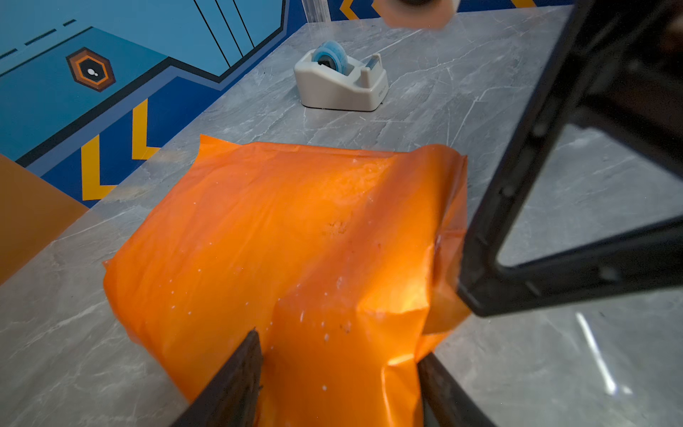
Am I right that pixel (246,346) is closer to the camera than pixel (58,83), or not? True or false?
True.
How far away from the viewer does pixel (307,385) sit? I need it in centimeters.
8.1cm.
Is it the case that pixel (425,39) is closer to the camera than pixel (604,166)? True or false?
False.
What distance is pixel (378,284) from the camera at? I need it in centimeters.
8.6cm.
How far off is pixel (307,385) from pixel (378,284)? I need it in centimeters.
4.0cm.
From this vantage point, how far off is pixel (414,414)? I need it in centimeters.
7.1cm.
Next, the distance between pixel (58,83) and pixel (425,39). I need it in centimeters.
50.1cm.
